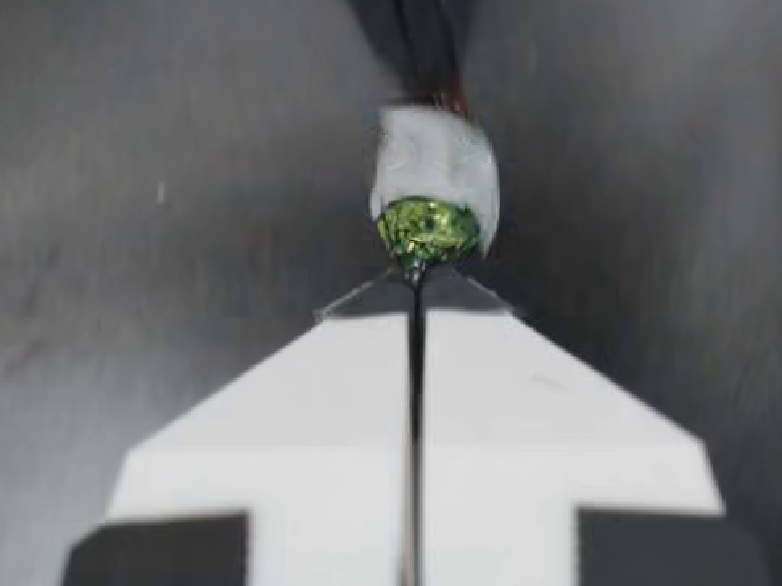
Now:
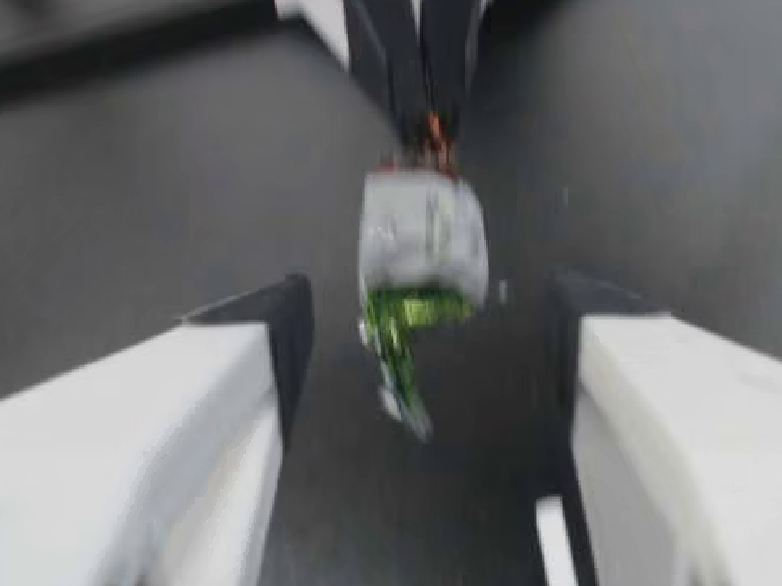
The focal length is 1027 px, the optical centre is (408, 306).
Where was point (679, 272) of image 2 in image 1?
[643, 151]
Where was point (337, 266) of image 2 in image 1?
[293, 117]
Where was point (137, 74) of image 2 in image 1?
out of view
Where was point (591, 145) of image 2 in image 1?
[564, 1]
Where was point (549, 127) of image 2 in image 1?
out of view
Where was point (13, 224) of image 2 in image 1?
out of view
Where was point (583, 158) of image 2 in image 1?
[555, 15]
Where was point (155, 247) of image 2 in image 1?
[101, 80]
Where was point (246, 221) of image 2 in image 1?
[199, 58]
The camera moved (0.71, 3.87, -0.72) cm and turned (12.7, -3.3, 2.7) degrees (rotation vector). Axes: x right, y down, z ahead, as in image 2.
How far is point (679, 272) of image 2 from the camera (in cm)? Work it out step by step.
In image 1: (643, 151)
Lens distortion: small
Corrected for the turn = (643, 151) rotated by (-12.7, 3.3, -2.7) degrees = (701, 367)
Parallax in y = 367 − 272 = 95 px
Pixels from centre = 367 − 306 = 61 px
Depth = (focal length × move down − pixels from centre × move ahead) ÷ parallax = (1027 × 3.87 − 61 × (-0.72)) ÷ 95 = (3974.49 − (-43.92)) ÷ 95 = 4018.41 ÷ 95 = 42.3 cm
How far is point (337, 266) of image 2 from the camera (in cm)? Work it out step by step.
In image 1: (293, 117)
Lens distortion: small
Corrected for the turn = (293, 117) rotated by (-12.7, 3.3, -2.7) degrees = (351, 351)
Parallax in y = 351 − 266 = 85 px
Pixels from centre = 351 − 306 = 45 px
Depth = (focal length × move down − pixels from centre × move ahead) ÷ parallax = (1027 × 3.87 − 45 × (-0.72)) ÷ 85 = (3974.49 − (-32.4)) ÷ 85 = 4006.89 ÷ 85 = 47.1 cm
